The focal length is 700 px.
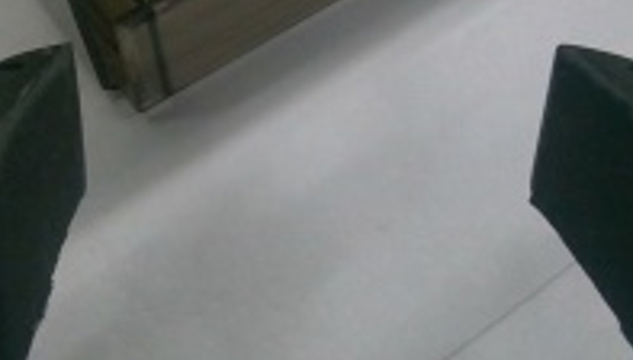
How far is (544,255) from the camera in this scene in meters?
0.137

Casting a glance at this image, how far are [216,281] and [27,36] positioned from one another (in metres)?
0.070

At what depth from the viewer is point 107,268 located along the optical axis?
128 mm

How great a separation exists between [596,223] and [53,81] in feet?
0.254

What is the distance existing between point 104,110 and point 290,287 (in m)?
0.053

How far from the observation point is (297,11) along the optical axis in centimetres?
14.8

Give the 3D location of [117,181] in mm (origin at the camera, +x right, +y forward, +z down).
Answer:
(-39, 135, 0)

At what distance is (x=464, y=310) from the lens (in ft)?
0.430

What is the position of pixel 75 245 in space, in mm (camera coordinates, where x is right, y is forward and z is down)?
(-46, 129, 12)

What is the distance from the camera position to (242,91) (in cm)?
14.7

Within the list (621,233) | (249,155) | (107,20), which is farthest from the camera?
(249,155)

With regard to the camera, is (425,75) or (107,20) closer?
(107,20)

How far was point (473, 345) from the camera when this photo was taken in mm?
129

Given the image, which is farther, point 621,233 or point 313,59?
point 313,59

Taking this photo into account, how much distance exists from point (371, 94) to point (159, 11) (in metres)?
0.051

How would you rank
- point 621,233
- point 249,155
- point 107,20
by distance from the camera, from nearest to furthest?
point 621,233
point 107,20
point 249,155

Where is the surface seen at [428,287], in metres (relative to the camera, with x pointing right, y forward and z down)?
(0.021, 0.132, 0.020)

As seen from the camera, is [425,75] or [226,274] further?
[425,75]

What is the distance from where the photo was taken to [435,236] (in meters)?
0.137

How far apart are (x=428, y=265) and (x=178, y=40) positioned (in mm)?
63

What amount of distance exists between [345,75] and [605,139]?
6.6cm

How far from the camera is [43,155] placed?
0.091m

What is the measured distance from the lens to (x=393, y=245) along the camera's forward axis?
135 mm
